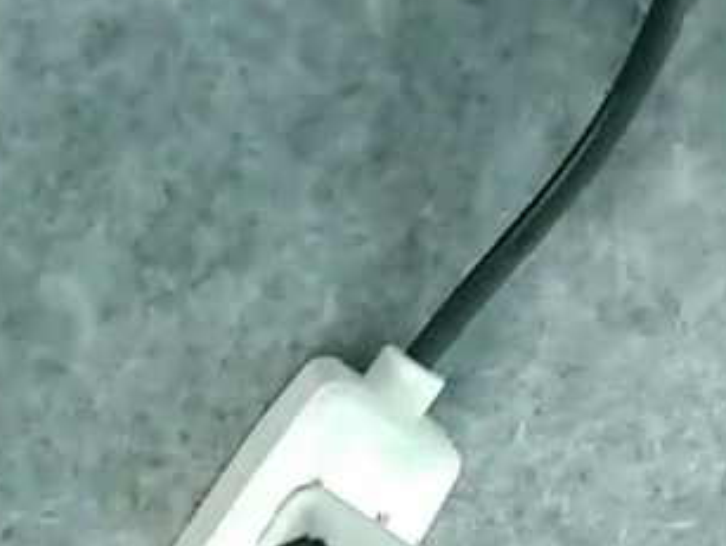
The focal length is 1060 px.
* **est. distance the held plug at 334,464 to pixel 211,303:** 0.033 metres
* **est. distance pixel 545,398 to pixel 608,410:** 0.013 metres
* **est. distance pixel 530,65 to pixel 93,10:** 0.067 metres
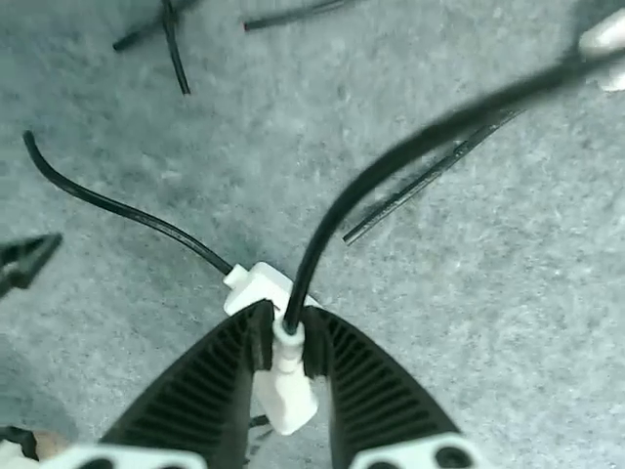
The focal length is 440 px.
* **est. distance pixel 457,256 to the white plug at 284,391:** 0.128 metres
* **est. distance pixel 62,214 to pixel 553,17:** 0.244 metres
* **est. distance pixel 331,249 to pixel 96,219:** 0.117 metres
